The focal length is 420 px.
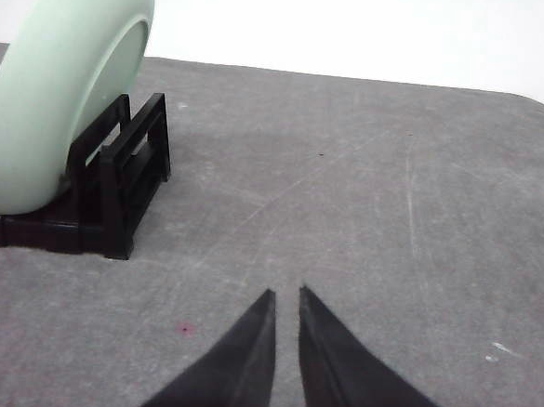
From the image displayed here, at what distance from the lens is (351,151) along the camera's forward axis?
18.36 inches

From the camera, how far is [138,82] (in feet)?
1.928

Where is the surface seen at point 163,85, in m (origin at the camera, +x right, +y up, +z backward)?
(-0.150, 0.164, -0.587)

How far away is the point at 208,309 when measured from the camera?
10.40 inches

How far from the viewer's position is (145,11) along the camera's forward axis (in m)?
0.277

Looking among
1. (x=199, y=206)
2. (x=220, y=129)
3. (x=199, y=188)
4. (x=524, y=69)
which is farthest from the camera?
(x=524, y=69)

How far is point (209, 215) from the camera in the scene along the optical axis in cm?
34.8

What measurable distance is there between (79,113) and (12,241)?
117 millimetres

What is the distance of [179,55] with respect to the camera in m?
0.692

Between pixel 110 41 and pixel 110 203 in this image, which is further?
pixel 110 203

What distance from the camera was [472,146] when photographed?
506 millimetres

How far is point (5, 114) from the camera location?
8.11 inches

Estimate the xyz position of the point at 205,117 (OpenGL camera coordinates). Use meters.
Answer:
(-0.080, 0.104, -0.511)

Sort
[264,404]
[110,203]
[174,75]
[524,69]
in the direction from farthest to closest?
[524,69]
[174,75]
[110,203]
[264,404]

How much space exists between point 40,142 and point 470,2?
639 mm

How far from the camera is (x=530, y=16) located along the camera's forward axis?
2.065 ft

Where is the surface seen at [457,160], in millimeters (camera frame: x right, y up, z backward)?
(209, 49, -470)

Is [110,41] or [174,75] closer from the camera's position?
[110,41]

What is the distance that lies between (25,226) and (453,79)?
2.141 ft

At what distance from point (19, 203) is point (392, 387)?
248 mm

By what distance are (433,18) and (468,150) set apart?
0.265 metres

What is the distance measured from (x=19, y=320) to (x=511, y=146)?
0.537 metres
